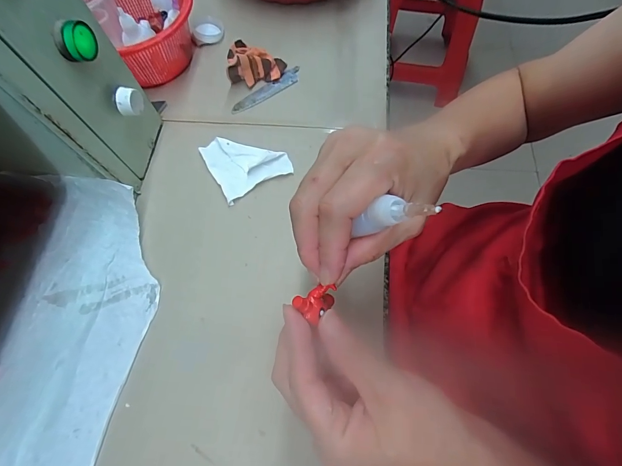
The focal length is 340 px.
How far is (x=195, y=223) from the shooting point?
13.87 inches

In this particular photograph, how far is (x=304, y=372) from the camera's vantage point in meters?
0.18

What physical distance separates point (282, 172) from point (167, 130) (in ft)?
0.52

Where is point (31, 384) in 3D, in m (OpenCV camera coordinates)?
(-0.235, 0.128, 0.289)

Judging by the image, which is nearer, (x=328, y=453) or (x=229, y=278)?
(x=328, y=453)

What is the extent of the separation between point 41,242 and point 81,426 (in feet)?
0.58

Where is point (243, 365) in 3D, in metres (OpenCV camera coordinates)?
(-0.062, 0.122, 0.314)

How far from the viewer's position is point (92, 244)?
0.33 meters

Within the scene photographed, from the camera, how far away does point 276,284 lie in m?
0.35

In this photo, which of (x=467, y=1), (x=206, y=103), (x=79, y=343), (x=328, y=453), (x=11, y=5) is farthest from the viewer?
(x=467, y=1)

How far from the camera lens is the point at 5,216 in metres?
0.34

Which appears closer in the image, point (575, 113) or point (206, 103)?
point (575, 113)

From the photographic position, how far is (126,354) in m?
0.31

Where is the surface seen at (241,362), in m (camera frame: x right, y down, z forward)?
(-0.064, 0.119, 0.316)

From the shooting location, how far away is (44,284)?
320 mm

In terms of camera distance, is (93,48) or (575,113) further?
(575,113)

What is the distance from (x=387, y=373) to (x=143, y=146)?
34.7 cm

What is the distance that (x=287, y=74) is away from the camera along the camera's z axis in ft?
1.43

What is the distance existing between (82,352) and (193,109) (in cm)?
28.8

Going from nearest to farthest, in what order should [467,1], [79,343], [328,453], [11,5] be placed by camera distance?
[328,453], [11,5], [79,343], [467,1]

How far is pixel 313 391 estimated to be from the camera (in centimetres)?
18.3

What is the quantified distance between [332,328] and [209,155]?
271mm

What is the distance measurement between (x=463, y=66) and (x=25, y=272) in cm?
134.6
